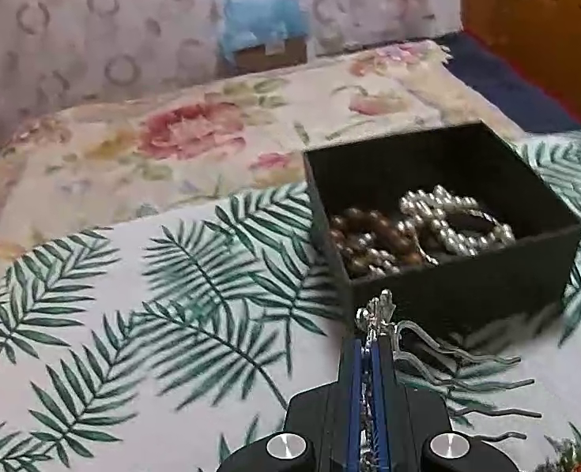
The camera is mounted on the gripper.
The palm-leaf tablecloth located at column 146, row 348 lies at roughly 28 cm from the camera.
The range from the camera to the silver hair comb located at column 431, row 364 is 24 cm.
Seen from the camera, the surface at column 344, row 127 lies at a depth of 108 cm.
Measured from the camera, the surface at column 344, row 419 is 9 cm away.
